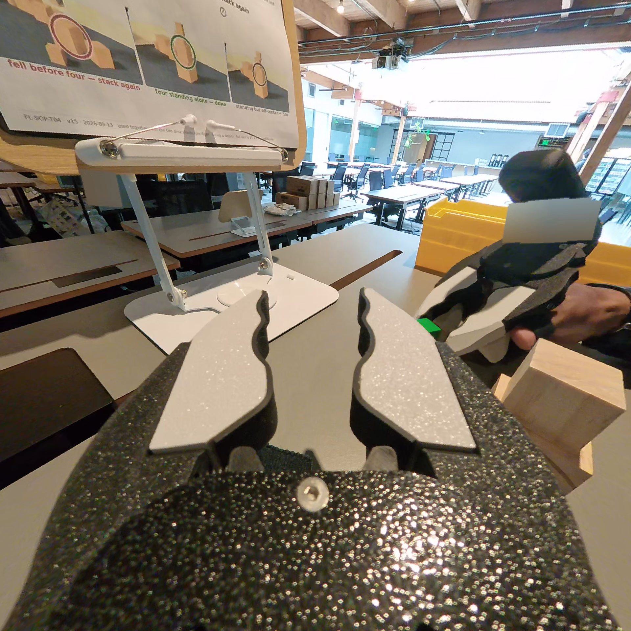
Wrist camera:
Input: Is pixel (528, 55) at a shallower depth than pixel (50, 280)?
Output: nope
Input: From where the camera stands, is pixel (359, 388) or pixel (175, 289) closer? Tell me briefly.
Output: pixel (359, 388)
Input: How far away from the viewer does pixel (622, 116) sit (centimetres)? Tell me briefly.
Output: Estimated at 374.4 centimetres.
